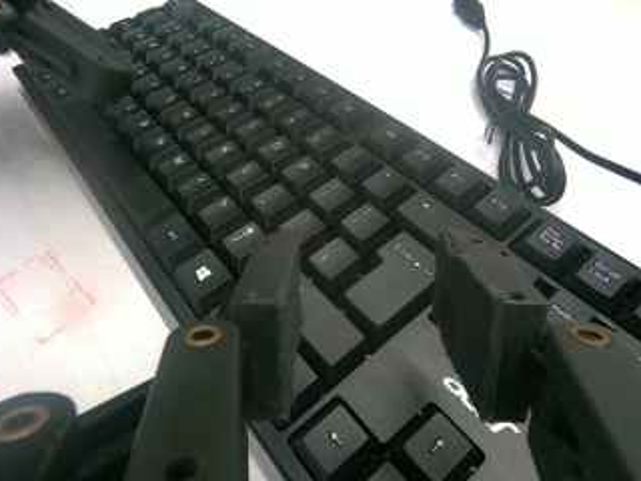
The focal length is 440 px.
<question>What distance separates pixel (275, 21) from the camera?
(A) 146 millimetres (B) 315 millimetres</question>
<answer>B</answer>
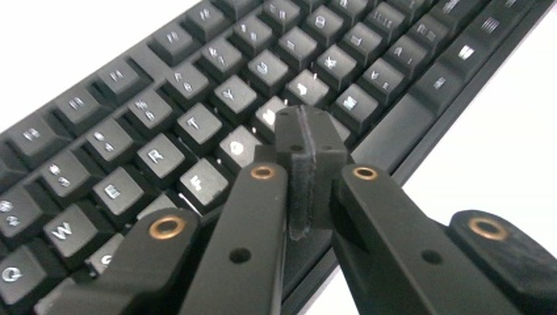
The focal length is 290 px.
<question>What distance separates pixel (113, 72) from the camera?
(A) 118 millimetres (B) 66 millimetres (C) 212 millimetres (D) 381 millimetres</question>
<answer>A</answer>
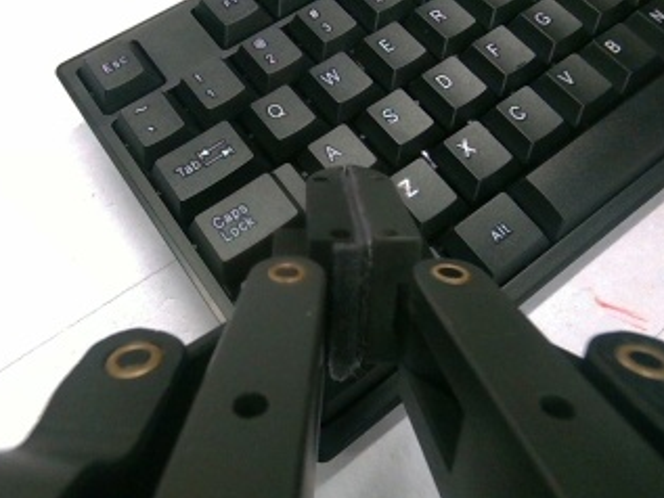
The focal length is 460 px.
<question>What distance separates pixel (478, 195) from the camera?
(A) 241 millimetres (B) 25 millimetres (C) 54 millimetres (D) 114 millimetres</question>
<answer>D</answer>
